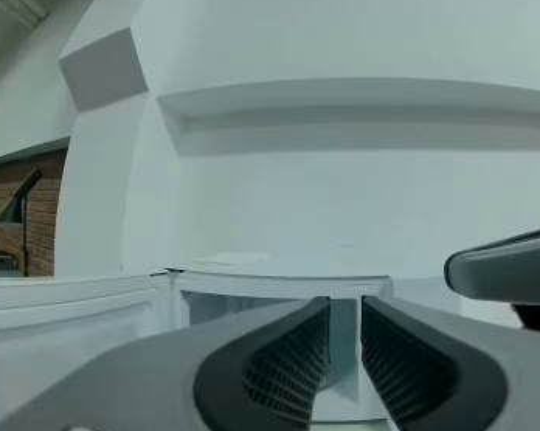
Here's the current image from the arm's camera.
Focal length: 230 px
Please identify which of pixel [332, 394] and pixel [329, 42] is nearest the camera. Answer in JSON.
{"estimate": "pixel [332, 394]"}
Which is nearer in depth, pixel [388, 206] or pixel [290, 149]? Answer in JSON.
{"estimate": "pixel [388, 206]"}
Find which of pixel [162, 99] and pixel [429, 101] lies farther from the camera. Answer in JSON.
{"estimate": "pixel [162, 99]"}
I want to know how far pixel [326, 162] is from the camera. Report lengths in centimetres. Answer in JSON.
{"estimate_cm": 69}
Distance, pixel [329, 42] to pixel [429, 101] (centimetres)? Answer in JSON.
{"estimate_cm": 37}
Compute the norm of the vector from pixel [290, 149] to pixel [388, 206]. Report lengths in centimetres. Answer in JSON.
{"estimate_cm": 35}
